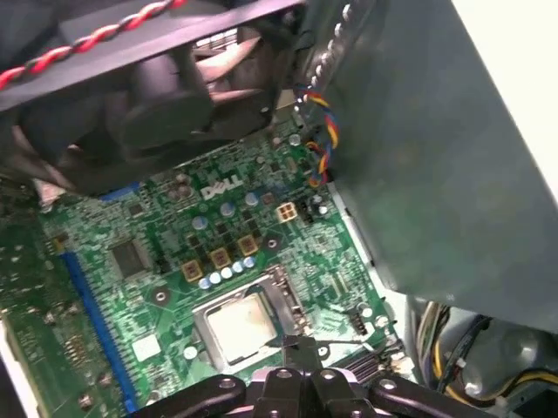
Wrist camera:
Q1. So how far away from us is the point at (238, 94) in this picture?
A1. Around 5.8 in

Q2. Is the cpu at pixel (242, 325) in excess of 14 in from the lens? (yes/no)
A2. No

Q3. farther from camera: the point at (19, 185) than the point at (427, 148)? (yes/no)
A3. Yes

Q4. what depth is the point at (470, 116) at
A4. Around 4.2 in

